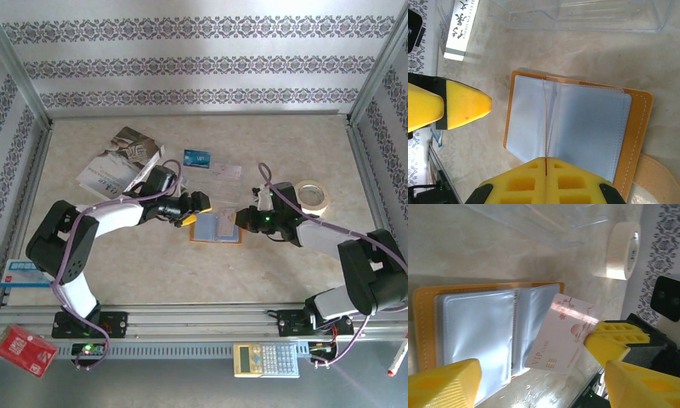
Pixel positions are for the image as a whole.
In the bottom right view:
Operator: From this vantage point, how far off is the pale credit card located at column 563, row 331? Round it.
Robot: 16 cm
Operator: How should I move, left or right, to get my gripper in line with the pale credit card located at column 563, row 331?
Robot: Right
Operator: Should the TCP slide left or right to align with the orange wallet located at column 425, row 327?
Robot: Left
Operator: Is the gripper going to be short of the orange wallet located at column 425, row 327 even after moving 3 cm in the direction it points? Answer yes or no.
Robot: No
